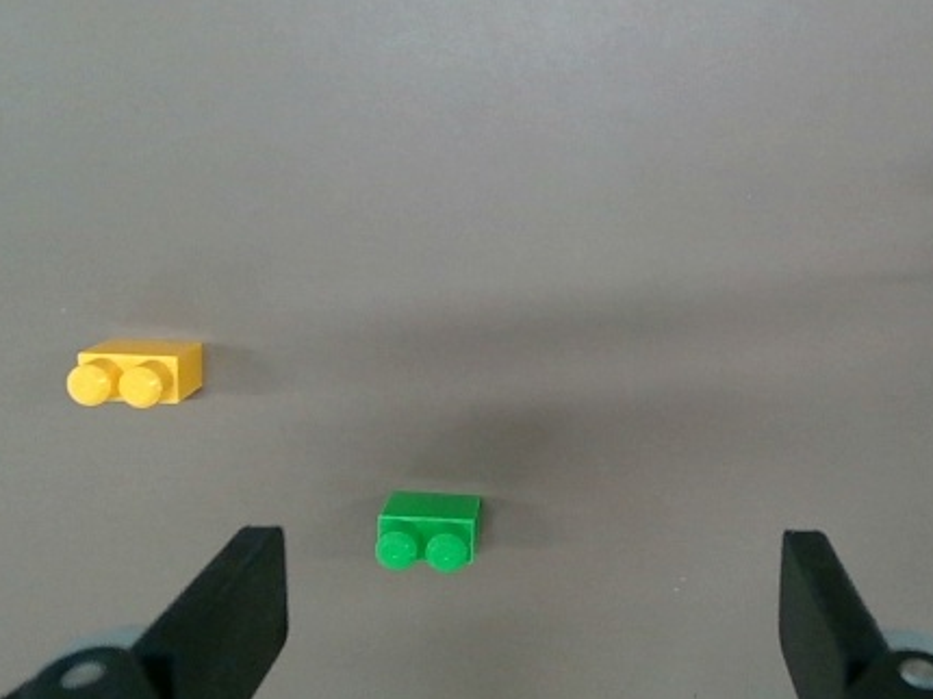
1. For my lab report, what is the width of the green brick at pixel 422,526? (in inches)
2.5
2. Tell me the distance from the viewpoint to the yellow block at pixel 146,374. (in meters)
0.516
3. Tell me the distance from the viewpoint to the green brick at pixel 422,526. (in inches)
21.4
